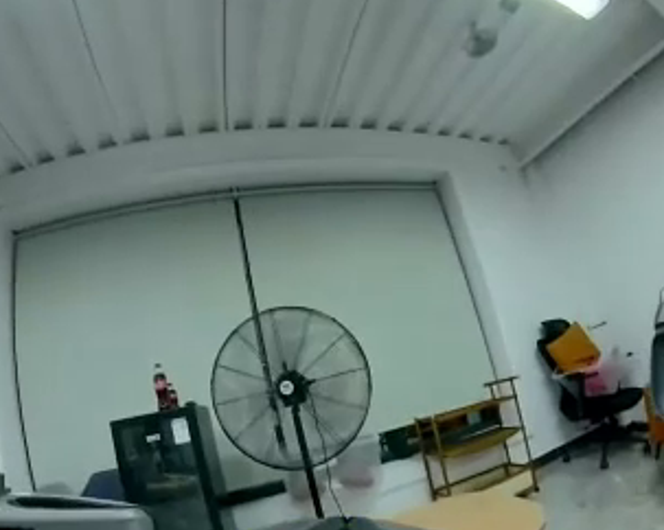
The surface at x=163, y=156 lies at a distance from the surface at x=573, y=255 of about 3.41 meters.
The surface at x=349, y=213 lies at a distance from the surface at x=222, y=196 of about 0.98 meters.
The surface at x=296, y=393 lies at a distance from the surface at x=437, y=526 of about 0.87 meters.
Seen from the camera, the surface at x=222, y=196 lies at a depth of 2.53 meters.
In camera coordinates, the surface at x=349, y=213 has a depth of 2.72 meters.
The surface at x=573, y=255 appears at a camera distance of 2.67 meters.
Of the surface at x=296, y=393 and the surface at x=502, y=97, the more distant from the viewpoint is the surface at x=502, y=97.
